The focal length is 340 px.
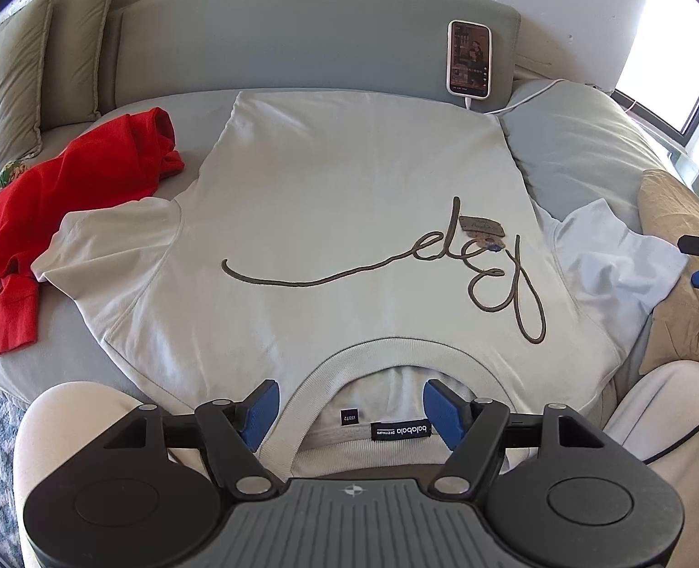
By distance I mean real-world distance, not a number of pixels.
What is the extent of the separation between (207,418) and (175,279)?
0.541ft

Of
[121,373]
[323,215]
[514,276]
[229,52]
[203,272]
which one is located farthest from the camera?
[229,52]

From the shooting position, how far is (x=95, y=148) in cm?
27.0

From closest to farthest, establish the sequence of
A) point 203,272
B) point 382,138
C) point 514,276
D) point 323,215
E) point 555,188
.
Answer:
point 203,272, point 514,276, point 323,215, point 555,188, point 382,138

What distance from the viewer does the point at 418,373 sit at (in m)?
0.20

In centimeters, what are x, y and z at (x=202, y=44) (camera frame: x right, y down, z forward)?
(-29.9, -49.4, 51.5)

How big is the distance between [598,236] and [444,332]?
24.4 cm

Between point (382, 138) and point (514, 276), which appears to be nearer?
point (514, 276)

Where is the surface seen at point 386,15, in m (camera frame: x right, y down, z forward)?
(0.064, -0.500, 0.477)

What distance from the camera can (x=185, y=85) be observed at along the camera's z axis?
558 millimetres

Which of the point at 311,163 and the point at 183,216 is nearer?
the point at 183,216

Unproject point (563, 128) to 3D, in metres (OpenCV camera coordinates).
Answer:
(0.336, -0.253, 0.417)

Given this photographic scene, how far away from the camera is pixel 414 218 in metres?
0.30

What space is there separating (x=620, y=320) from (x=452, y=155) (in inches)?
11.31

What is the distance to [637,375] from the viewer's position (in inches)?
8.74

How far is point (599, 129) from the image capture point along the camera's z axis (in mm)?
394

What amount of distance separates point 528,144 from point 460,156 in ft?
0.47

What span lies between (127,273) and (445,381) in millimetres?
236

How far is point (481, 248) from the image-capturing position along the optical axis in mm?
282

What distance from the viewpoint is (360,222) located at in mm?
294

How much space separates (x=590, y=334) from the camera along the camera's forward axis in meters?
0.23

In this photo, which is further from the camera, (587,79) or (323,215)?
(587,79)

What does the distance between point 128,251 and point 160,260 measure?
0.03m
